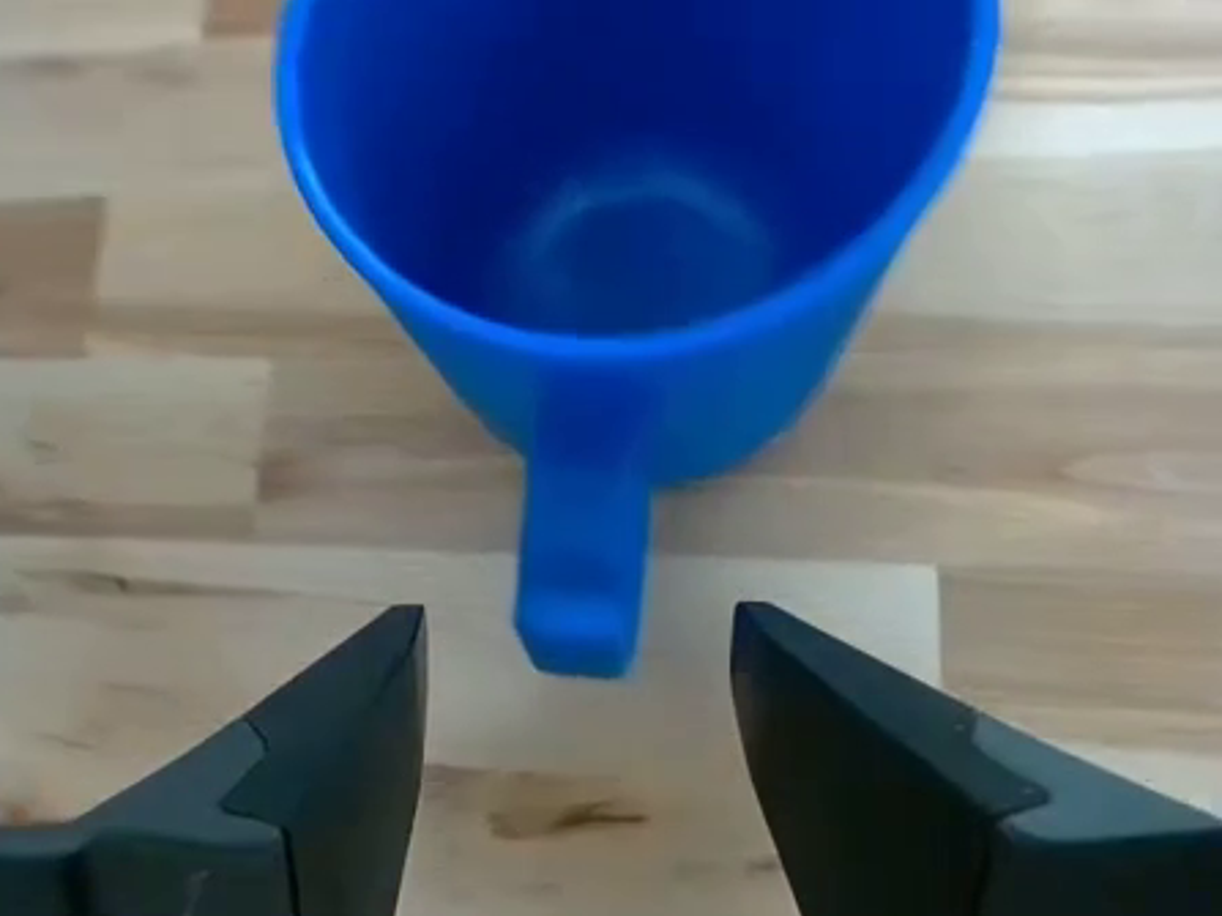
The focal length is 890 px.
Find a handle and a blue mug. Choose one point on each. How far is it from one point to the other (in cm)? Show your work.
Handle: at (589, 496), depth ≈ 12.3 cm
Blue mug: at (619, 176), depth ≈ 19.4 cm
Offset in the image plane ≈ 7.1 cm
Depth offset = 19.4 - 12.3 = 7.1 cm
Straight-line distance = √(offset in the image plane² + depth offset²) = √(7.1² + 7.1²) = 10.0 cm
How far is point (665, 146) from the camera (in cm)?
18.8
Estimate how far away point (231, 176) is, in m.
0.22
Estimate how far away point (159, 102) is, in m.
0.23
